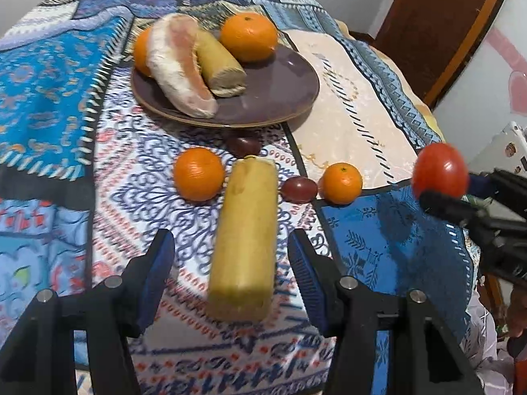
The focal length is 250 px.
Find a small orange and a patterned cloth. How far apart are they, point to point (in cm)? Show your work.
Small orange: pixel (199, 171), depth ≈ 16.0 cm
Patterned cloth: pixel (44, 182), depth ≈ 15.6 cm
Difference across the image ≈ 12.9 cm
Depth difference = 16.0 - 15.6 = 0.4 cm
Straight-line distance = √(difference across the image² + depth difference²) = √(12.9² + 0.4²) = 12.9 cm
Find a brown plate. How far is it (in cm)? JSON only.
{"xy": [282, 90], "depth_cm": 24.6}
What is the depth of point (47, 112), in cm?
18.9
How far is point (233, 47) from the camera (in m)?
0.248
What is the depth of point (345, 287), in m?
0.071
